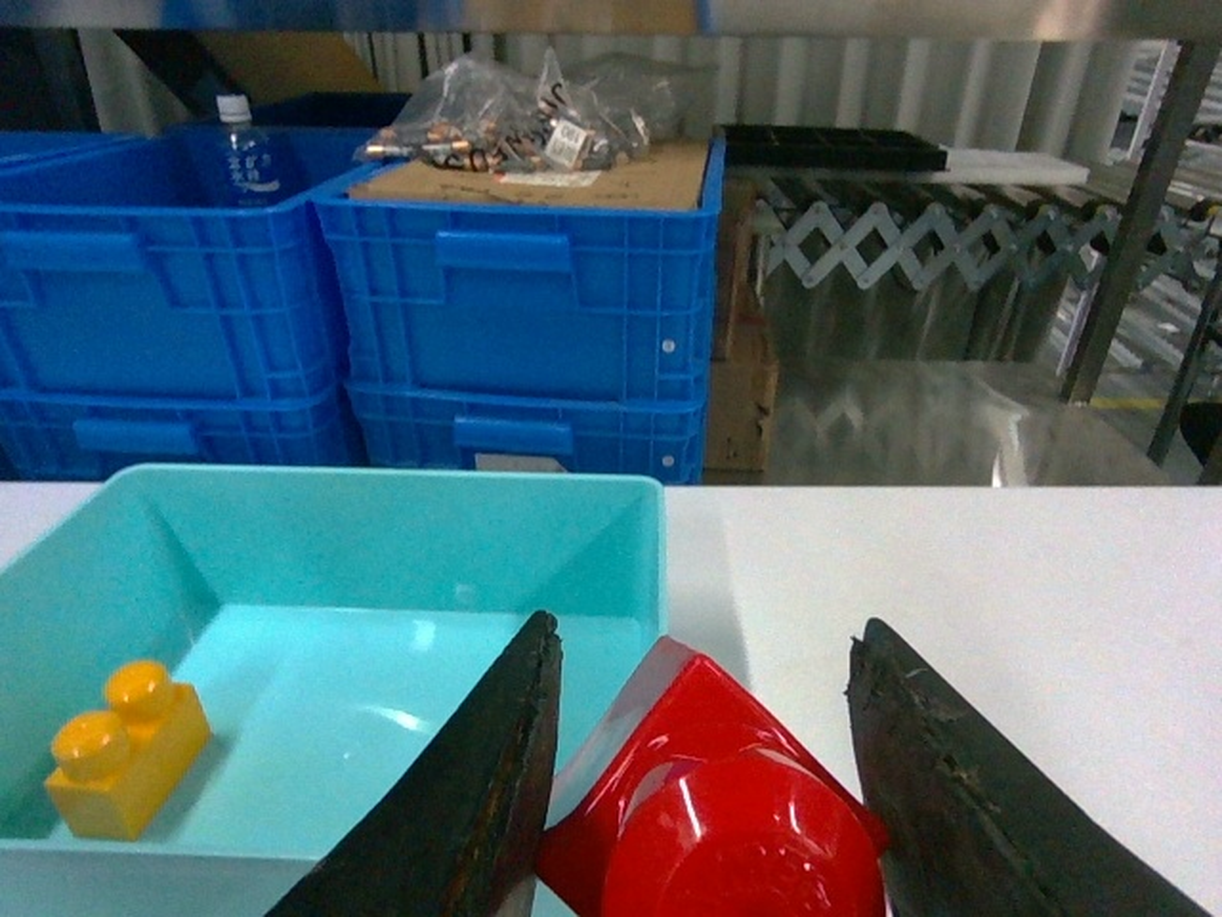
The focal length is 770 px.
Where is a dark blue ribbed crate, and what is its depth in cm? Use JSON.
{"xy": [413, 428], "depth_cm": 68.0}
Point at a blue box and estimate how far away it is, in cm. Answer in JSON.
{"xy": [579, 304], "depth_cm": 60.9}
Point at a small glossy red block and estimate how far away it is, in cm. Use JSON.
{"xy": [701, 810], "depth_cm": 7.3}
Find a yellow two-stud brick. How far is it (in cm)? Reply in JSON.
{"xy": [125, 755], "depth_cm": 33.5}
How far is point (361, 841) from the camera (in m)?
0.063
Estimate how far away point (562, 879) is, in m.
0.083
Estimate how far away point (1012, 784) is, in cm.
6.9
